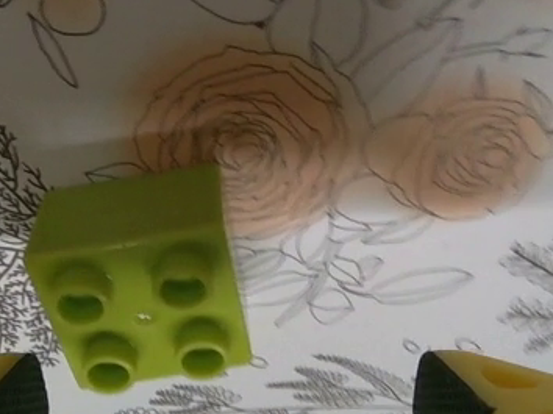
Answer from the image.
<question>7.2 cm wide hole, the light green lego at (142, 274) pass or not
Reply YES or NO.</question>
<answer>YES</answer>
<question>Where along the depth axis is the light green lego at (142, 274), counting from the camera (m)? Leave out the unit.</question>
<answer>0.095</answer>
